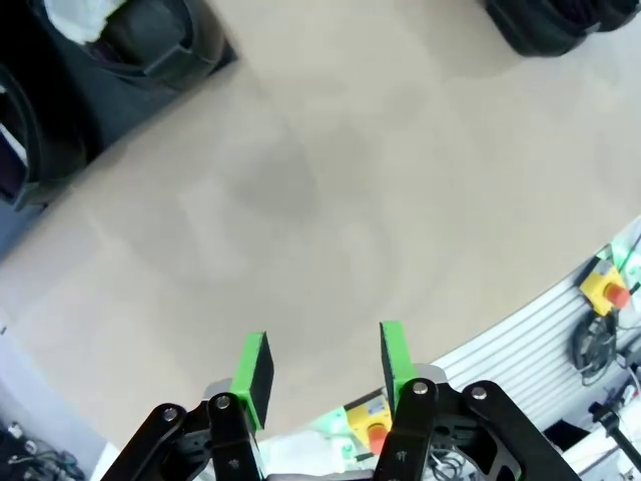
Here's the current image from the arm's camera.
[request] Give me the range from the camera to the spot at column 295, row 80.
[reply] 31.0 cm
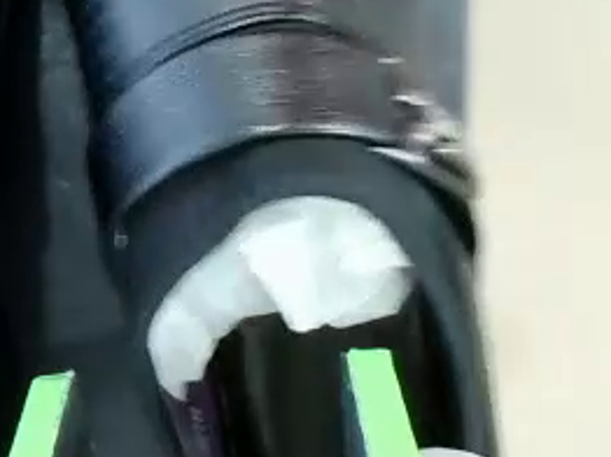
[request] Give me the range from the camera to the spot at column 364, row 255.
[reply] 15.7 cm
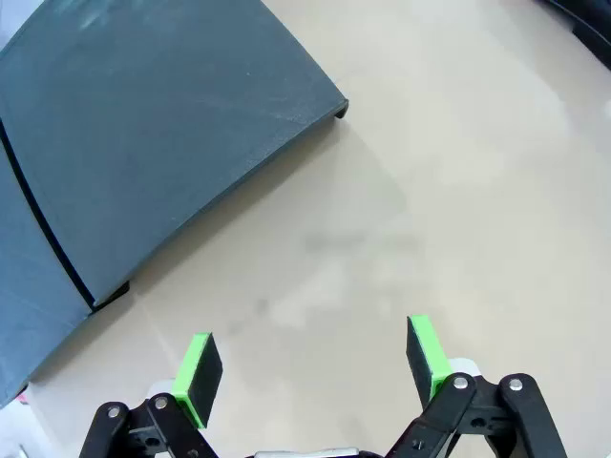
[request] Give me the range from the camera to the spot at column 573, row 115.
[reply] 22.1 cm
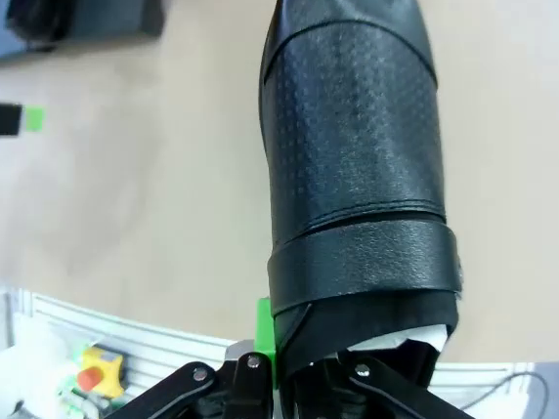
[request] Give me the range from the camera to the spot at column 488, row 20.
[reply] 39.0 cm
